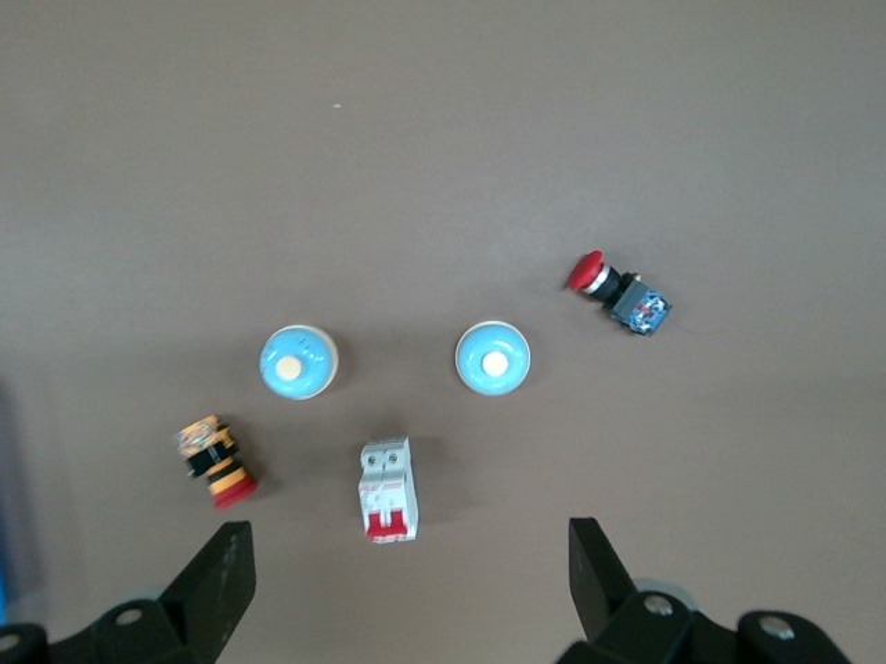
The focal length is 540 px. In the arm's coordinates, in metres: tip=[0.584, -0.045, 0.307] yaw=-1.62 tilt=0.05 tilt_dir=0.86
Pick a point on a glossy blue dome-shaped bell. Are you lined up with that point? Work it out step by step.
Glossy blue dome-shaped bell: pixel (493, 349)
Going straight down, the gripper lands at: (444, 372)
Error right in the image ≈ 0.041 m
Error up in the image ≈ 0.024 m
Image right, in the arm's axes = (cos(yaw), sin(yaw)) = (cos(-1.62), sin(-1.62)) = (-0.049, -0.999)
Image up, in the arm's axes = (-sin(yaw), cos(yaw)) = (0.999, -0.049)
Move = error right × image right + error up × image up = 0.041 × (-0.049, -0.999) + 0.024 × (0.999, -0.049) = (0.022, -0.042) m
Target = tip + move = (0.584, -0.045) + (0.022, -0.042) = (0.606, -0.087) m
Distance to move = √(0.022² + (-0.042)²) = 0.047 m
Lined up (within 0.02 m)? 0.047 ≥ 0.02, so no
